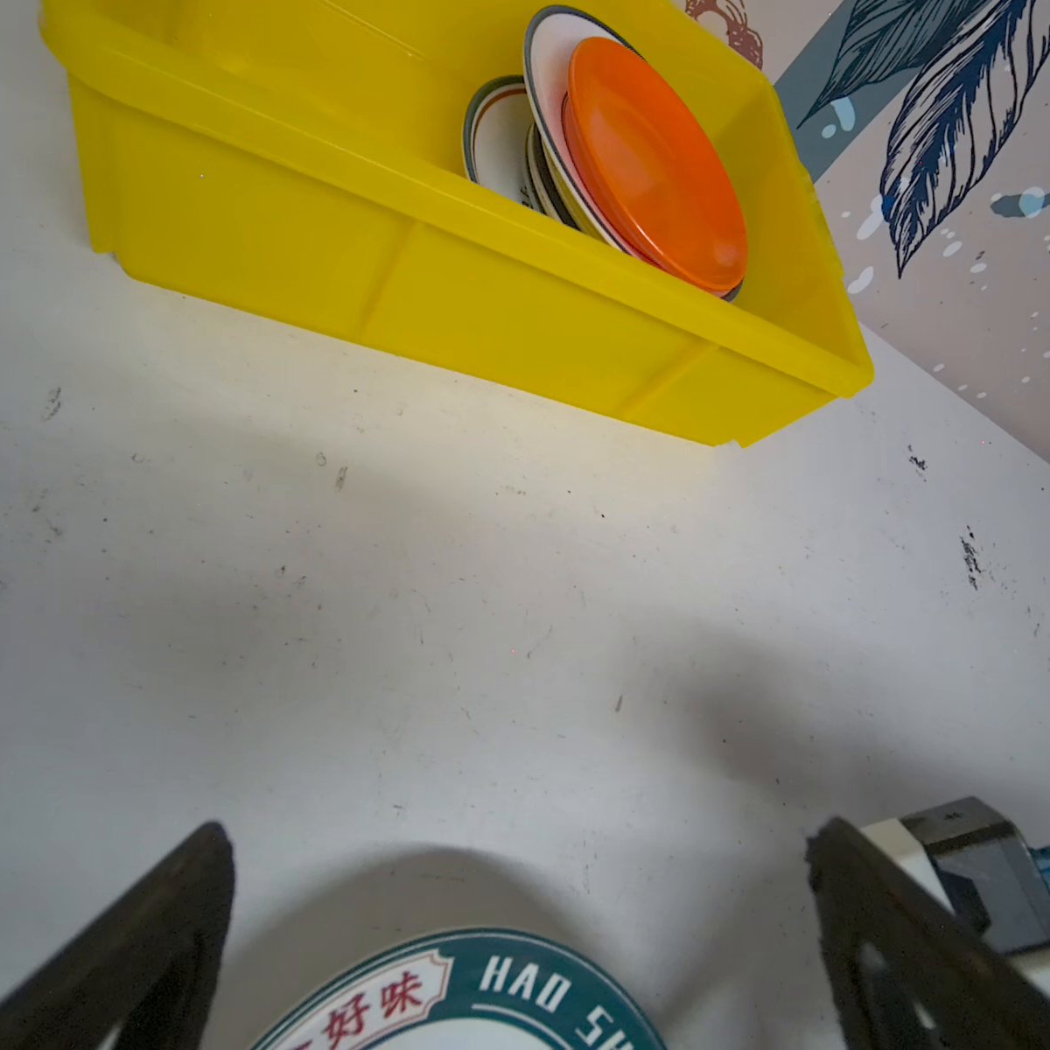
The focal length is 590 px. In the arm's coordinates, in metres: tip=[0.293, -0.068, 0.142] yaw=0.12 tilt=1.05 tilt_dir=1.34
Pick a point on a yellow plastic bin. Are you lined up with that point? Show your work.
Yellow plastic bin: at (281, 194)
Spot straight below the gripper: (311, 852)
Error right in the image ≈ -0.055 m
Error up in the image ≈ 0.177 m
Image right, in the arm's axes = (cos(yaw), sin(yaw)) = (cos(0.12), sin(0.12)) = (0.993, 0.120)
Image up, in the arm's axes = (-sin(yaw), cos(yaw)) = (-0.120, 0.993)
Move = error right × image right + error up × image up = -0.055 × (0.993, 0.120) + 0.177 × (-0.120, 0.993) = (-0.076, 0.169) m
New position = tip + move = (0.293, -0.068) + (-0.076, 0.169) = (0.217, 0.101) m
Distance to move = √((-0.076)² + 0.169²) = 0.185 m
Lined up (within 0.02 m)? 0.185 ≥ 0.02, so no
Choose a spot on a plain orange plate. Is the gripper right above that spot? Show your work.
Plain orange plate: at (642, 155)
Spot straight below the gripper: (311, 852)
Error right in the image ≈ 0.120 m
Error up in the image ≈ 0.335 m
Image right, in the arm's axes = (cos(yaw), sin(yaw)) = (cos(0.12), sin(0.12)) = (0.993, 0.120)
Image up, in the arm's axes = (-sin(yaw), cos(yaw)) = (-0.120, 0.993)
Move = error right × image right + error up × image up = 0.120 × (0.993, 0.120) + 0.335 × (-0.120, 0.993) = (0.079, 0.347) m
New position = tip + move = (0.293, -0.068) + (0.079, 0.347) = (0.372, 0.279) m
Distance to move = √(0.079² + 0.347²) = 0.356 m
Lined up (within 0.02 m)? 0.356 ≥ 0.02, so no
